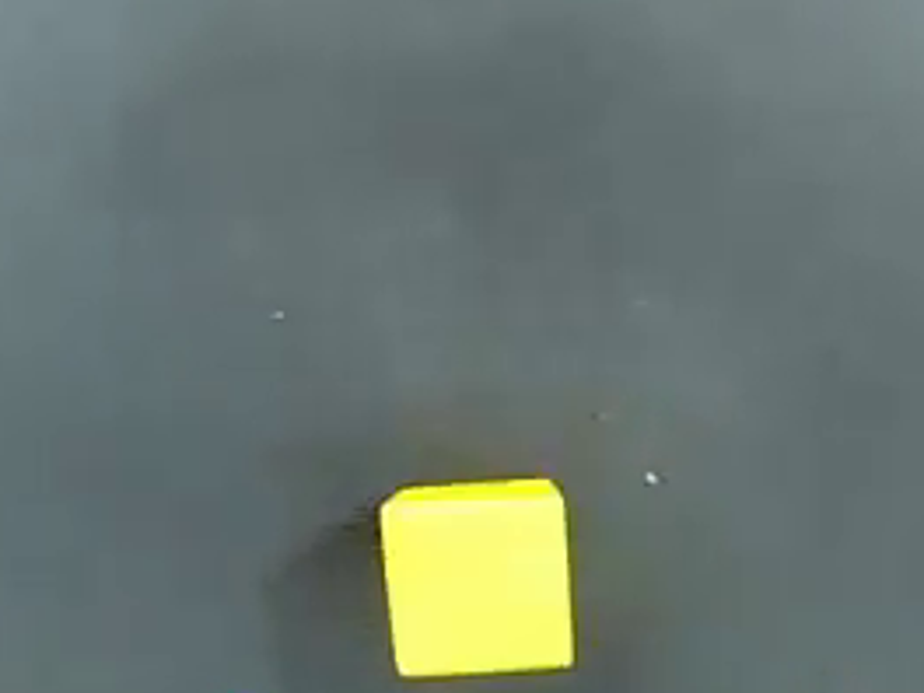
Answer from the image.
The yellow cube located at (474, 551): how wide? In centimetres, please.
3.0 cm.
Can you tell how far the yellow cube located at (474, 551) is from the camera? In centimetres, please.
12.0 cm.
